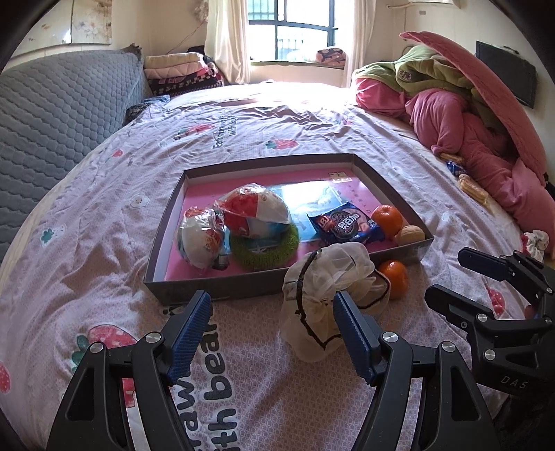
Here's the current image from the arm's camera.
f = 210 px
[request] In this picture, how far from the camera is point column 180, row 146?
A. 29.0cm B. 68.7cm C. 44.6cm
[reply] C
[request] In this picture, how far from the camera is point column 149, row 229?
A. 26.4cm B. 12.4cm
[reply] A
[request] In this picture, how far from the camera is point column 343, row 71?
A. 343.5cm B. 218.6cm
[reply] B
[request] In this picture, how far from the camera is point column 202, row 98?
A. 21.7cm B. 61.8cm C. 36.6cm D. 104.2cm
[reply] D
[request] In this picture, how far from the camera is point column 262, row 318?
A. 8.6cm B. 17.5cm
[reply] B
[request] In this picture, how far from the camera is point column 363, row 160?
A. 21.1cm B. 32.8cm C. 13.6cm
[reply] B
